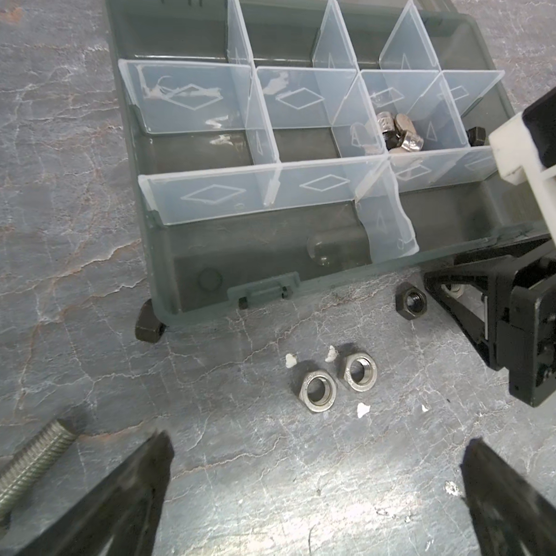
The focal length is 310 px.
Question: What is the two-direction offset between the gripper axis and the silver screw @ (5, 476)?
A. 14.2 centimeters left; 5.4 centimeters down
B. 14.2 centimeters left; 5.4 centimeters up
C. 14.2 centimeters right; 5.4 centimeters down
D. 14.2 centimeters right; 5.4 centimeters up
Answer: A

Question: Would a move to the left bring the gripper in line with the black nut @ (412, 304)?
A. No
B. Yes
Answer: A

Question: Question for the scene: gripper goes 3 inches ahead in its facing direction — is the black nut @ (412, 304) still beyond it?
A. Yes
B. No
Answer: A

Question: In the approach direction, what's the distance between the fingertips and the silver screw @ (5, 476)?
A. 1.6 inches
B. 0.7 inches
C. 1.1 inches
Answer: C

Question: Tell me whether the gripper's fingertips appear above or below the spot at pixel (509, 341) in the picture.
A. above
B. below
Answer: B

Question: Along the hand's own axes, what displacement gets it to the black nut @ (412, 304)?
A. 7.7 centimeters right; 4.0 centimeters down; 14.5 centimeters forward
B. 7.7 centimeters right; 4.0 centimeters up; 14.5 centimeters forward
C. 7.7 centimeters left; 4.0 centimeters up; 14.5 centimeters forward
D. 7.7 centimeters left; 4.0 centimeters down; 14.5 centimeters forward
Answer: A

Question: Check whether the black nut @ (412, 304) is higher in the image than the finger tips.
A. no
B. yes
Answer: B

